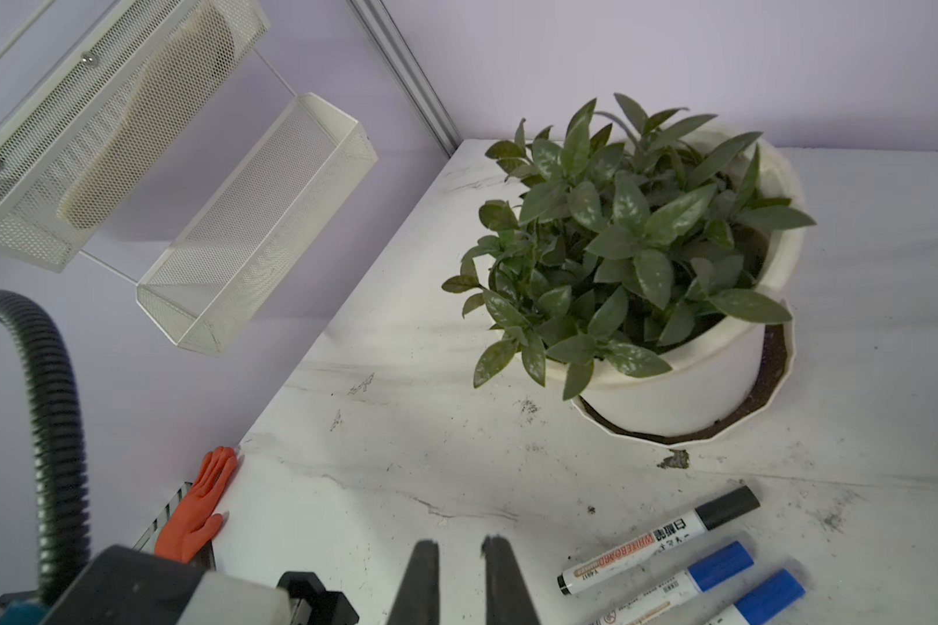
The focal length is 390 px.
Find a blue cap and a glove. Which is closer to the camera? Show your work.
Blue cap: at (780, 588), depth: about 21.5 cm
Glove: at (192, 526), depth: about 56.0 cm
Depths: 21.5 < 56.0
Closer: blue cap
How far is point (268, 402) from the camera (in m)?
0.683
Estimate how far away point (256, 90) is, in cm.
52.1
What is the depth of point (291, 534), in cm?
46.6
